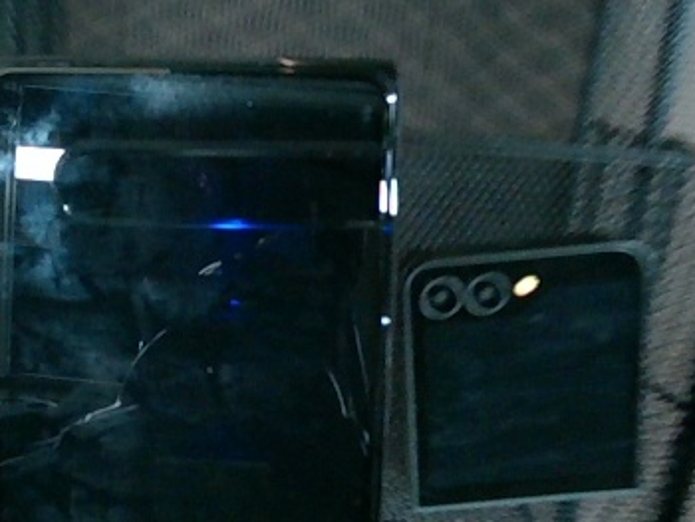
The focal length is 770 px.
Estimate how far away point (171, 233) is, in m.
0.129
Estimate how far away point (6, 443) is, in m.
0.135
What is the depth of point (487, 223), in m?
0.352
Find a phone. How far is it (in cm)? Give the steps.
Pixel: (523, 338)
Edge pixels: (408, 384), (638, 366)
Span in the image = √((638 − 408)² + (384 − 366)²) = 231 px
Physical span ≈ 6.9 cm
Distance = focal length × physical span / span in the image = 770 × 6.9 / 231 = 23.0 cm
